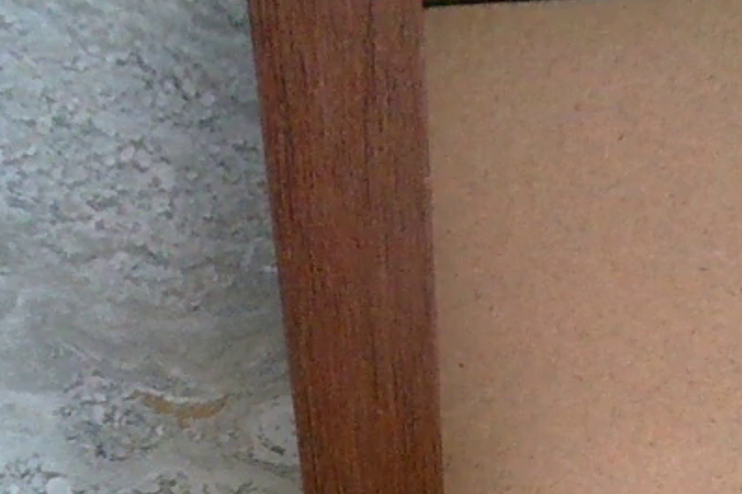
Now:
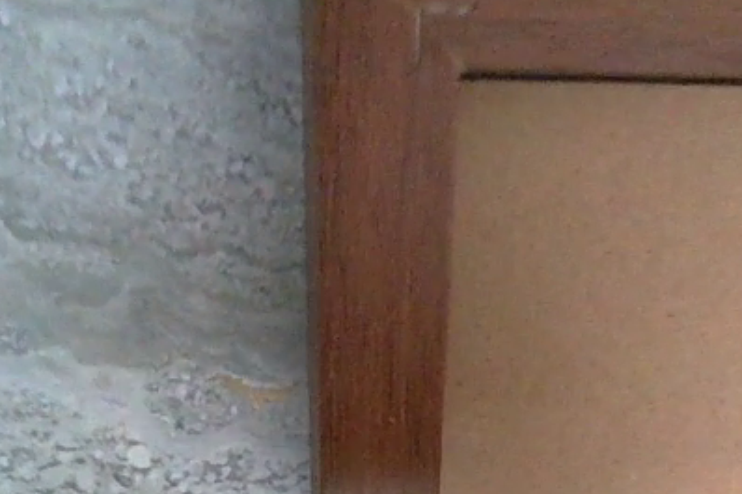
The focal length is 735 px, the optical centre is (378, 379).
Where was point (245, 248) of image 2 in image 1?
[149, 247]
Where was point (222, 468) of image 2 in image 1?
out of view
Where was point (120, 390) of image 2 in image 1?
[28, 417]
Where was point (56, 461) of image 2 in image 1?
out of view
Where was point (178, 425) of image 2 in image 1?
[98, 452]
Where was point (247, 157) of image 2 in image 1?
[137, 142]
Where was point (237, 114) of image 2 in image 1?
[120, 94]
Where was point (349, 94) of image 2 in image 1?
moved
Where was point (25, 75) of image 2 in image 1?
out of view
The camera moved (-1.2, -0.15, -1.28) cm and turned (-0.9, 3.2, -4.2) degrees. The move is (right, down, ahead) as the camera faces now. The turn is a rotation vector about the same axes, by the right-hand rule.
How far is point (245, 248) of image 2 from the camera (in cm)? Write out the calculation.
Match in image 1: (149, 247)
Lens distortion: small
With the camera's turn undone = (149, 247) rotated by (0.9, -3.2, 4.2) degrees = (113, 214)
Disparity in x = 113 - 245 = -132 px
Pixels from centre = 113 - 378 = -265 px
Depth = (focal length × move right - pixels from centre × move ahead) / disparity = (735 × (-1.2) - (-265) × (-1.28)) / (-132) = (-882 - 339.2) / (-132) = -1221.2 / (-132) = 9.3 cm
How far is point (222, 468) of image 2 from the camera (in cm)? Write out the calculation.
Match in image 1: out of view, so can't triangulate
Depth ≈ 10.2 cm
